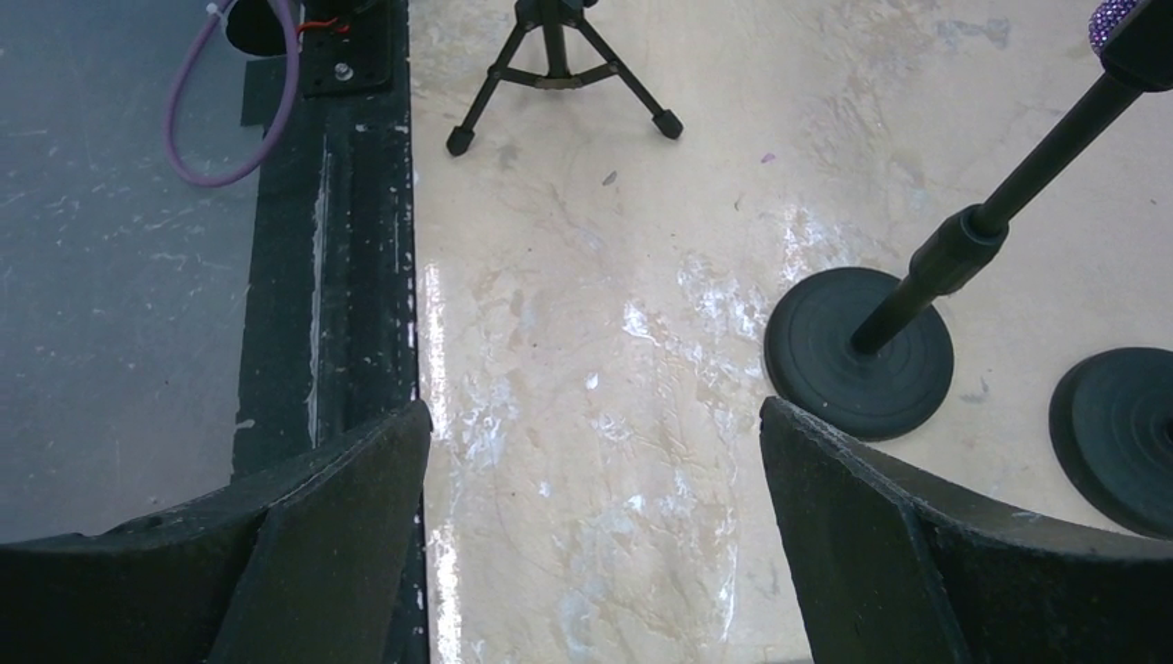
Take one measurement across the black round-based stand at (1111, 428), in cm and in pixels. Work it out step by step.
True span ≈ 9.6 cm
Endpoints: (1111, 352), (1111, 518)
Span in the image = 518 - 352 = 166 px
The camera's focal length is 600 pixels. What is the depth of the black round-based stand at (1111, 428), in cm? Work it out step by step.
Distance from the camera = focal length · true span / span in the image = 600 · 9.6 / 166 = 34.7 cm
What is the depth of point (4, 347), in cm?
39.4
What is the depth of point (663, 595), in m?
0.327
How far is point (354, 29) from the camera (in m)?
0.479
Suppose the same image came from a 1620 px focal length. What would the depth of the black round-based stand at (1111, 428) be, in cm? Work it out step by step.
Distance from the camera = focal length · true span / span in the image = 1620 · 9.6 / 166 = 93.7 cm
